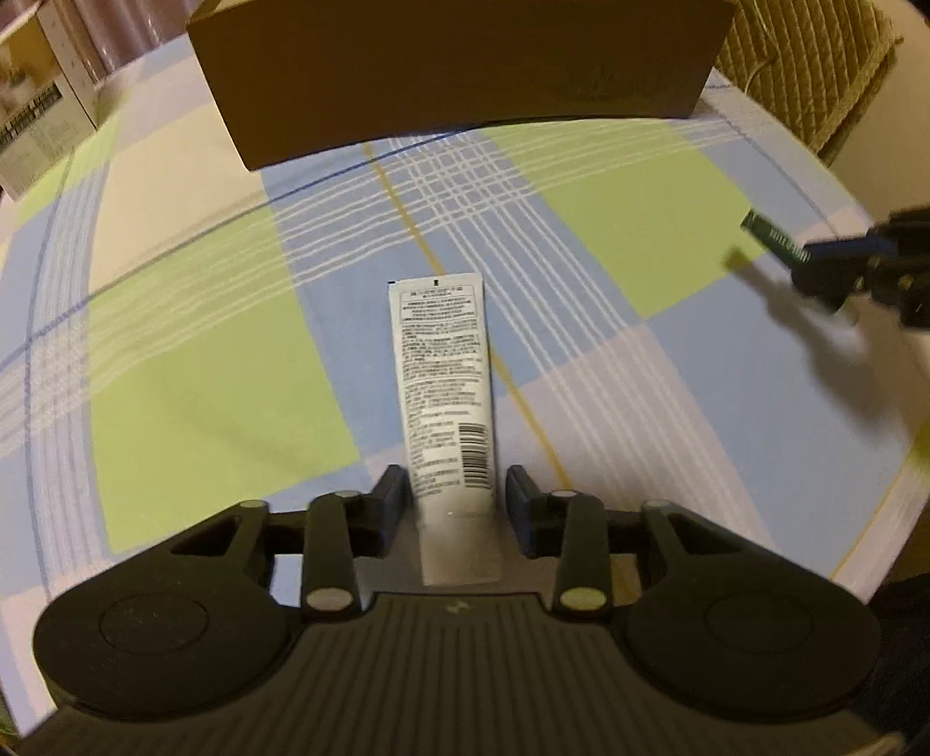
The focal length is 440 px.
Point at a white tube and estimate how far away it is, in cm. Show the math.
Position in the image: (445, 400)
Edges: (404, 434), (493, 427)
Apparent size = sqrt((493 - 404)**2 + (434 - 427)**2) = 89 px
True size ~ 3.3 cm
Distance = focal length * true size / apparent size = 440 * 3.3 / 89 = 16.3 cm
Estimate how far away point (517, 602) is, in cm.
6.2
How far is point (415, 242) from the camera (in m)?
0.20
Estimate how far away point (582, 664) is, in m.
0.05
